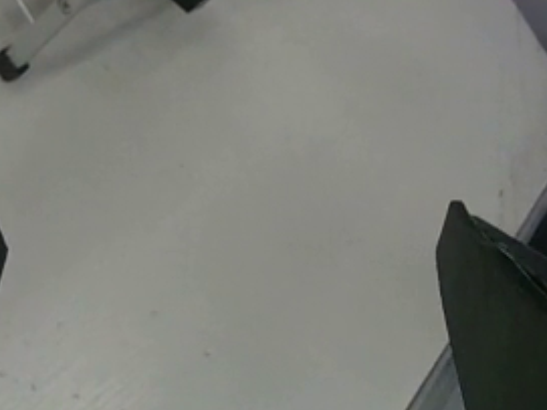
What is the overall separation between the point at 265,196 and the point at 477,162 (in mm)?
234

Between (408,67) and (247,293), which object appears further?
(408,67)

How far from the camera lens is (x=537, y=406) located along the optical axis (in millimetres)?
105

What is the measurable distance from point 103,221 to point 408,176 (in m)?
0.25

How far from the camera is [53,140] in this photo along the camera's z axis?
0.39m

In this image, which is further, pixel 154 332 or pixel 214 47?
pixel 214 47

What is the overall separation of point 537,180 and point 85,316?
0.45 m

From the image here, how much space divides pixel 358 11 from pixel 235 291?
10.38 inches

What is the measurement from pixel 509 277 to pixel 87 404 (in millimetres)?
285

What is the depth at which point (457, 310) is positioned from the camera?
0.459ft

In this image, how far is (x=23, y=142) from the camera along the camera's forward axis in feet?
1.24

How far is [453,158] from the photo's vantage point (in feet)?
2.01

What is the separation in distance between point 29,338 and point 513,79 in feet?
1.69

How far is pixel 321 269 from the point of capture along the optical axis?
485mm

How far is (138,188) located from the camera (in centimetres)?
41.5

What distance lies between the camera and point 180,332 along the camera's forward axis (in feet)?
1.33

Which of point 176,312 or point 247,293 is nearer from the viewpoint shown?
point 176,312

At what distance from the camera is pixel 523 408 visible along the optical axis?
0.11 meters

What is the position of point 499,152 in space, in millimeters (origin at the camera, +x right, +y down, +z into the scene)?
(188, -44, 658)

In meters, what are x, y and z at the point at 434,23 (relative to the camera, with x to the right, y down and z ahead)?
(0.136, -0.153, 0.657)

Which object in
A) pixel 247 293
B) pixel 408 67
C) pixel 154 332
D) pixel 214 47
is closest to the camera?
pixel 154 332

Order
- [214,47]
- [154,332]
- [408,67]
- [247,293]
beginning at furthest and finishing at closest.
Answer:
[408,67]
[214,47]
[247,293]
[154,332]

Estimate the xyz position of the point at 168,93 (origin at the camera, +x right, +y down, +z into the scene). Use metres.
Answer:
(-0.060, -0.064, 0.447)
